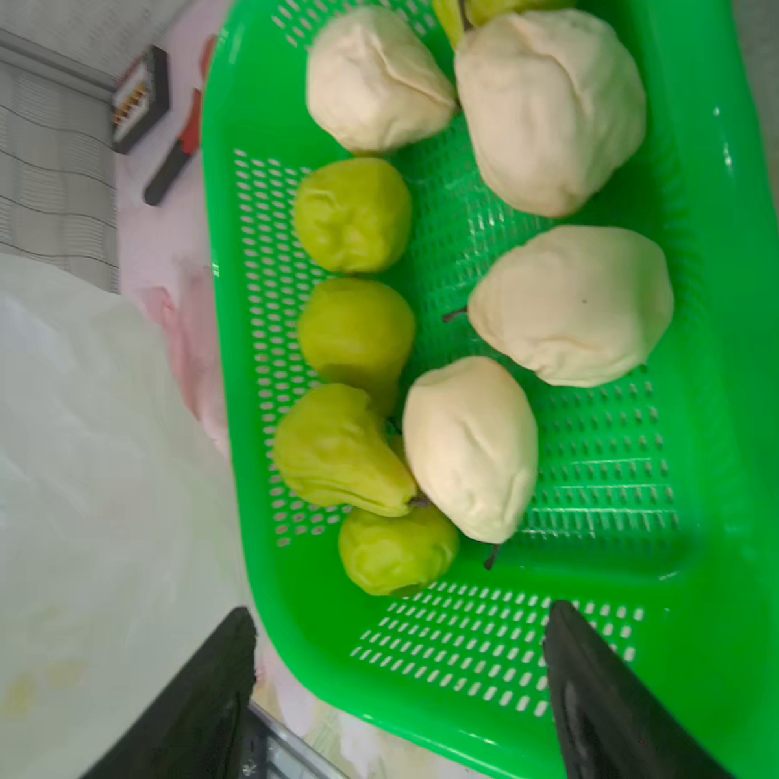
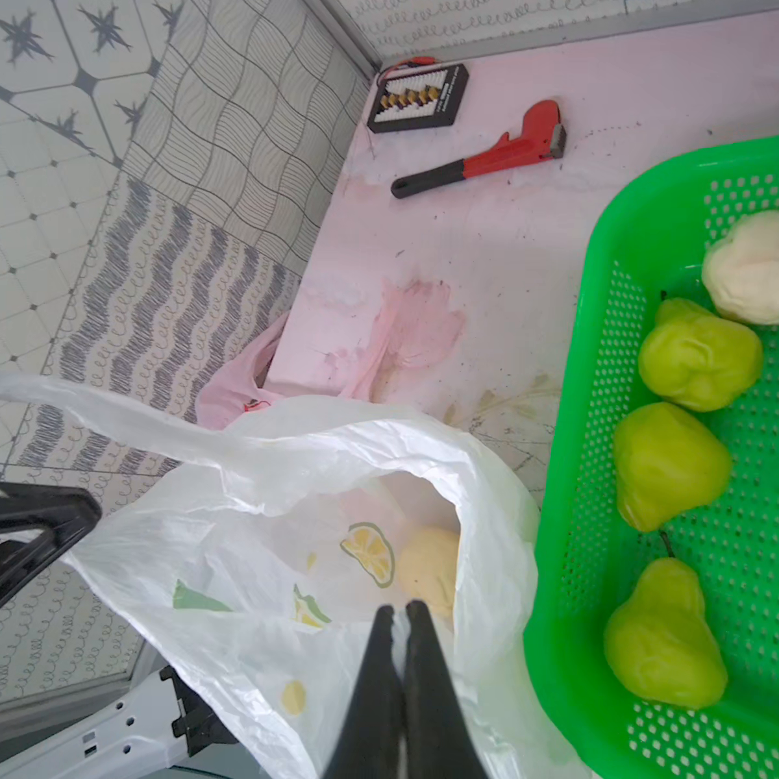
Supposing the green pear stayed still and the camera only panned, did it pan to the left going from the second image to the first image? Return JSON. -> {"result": "no"}
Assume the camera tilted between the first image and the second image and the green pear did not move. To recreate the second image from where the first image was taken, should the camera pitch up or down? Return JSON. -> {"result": "up"}
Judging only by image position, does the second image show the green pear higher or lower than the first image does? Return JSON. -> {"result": "lower"}
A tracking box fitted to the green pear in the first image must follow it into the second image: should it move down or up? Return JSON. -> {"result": "down"}
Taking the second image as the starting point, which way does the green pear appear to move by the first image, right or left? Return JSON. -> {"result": "left"}
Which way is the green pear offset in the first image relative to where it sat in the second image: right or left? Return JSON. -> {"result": "left"}
